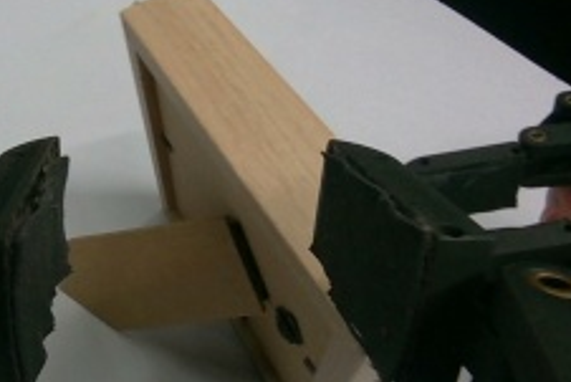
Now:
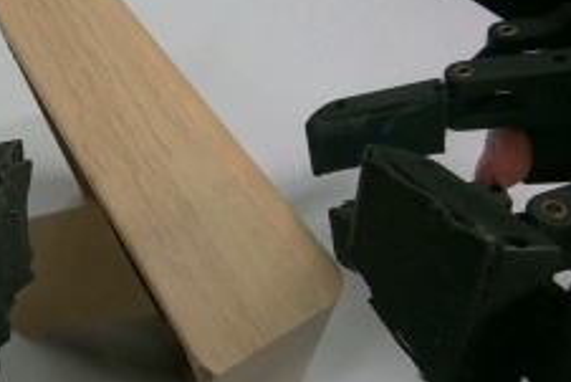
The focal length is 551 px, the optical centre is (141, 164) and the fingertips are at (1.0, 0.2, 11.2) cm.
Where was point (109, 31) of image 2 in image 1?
[250, 72]
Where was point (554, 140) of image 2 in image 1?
out of view
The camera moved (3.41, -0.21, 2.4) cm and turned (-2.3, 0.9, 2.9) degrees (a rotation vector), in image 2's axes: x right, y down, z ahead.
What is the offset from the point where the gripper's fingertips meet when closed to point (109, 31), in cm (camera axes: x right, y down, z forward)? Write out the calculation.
In image 1: (250, 72)
Lens distortion: small
With the camera's turn undone = (250, 72) rotated by (2.3, -0.9, -2.9) degrees = (236, 44)
Shift in x = 236 - 109 = 127 px
Pixels from centre = 236 - 141 = 95 px
Depth = (focal length * move right - pixels from centre * move ahead) / shift = (551 * 3.41 - 95 * 2.4) / 127 = (1878.91 - 228) / 127 = 1650.91 / 127 = 13.0 cm
Right of the camera = (x - centre x) * depth / focal length = (109 - 141) * 13.0 / 551 = -0.8 cm
Down from the camera = (y - centre y) * depth / focal length = (31 - 164) * 13.0 / 551 = -3.1 cm
From the fingertips = (right, down, depth) - fingertips = (-0.8, -3.1, 13.0) - (1.0, 0.2, 11.2) = (-1.8, -3.3, 1.8) cm
Between the fingers? no
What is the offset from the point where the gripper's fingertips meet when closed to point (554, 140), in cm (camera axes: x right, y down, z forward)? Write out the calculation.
In image 1: out of view, so can't triangulate
Depth: about 17.0 cm
Right of the camera: about 12.9 cm
Down from the camera: about -0.8 cm
From the fingertips = (right, down, depth) - fingertips = (12.9, -0.8, 17.0) - (1.0, 0.2, 11.2) = (11.9, -1.0, 5.8) cm
Between the fingers? no
